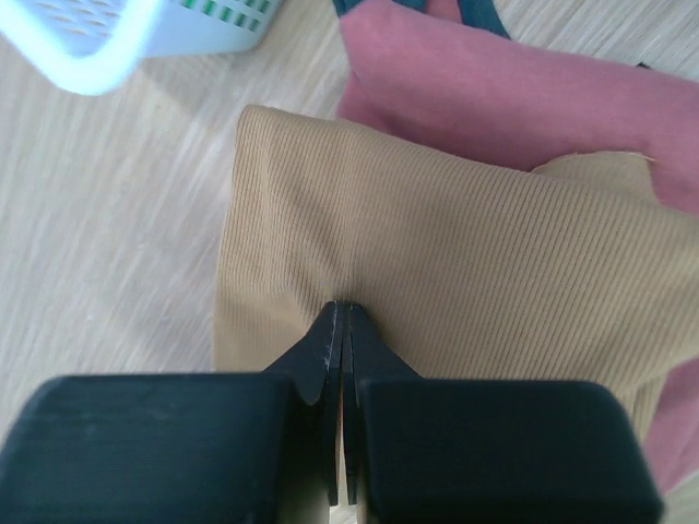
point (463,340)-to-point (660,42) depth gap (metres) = 0.029
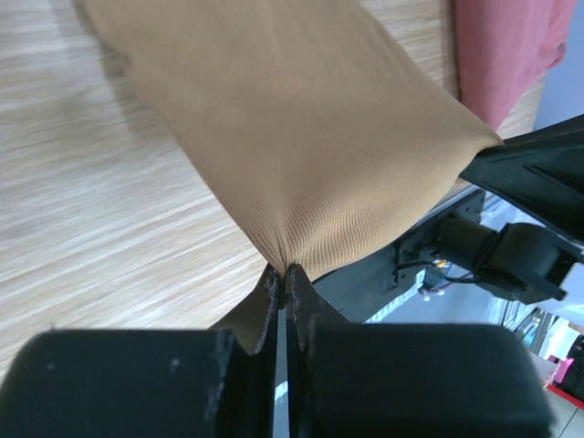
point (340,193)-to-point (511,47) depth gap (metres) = 0.182
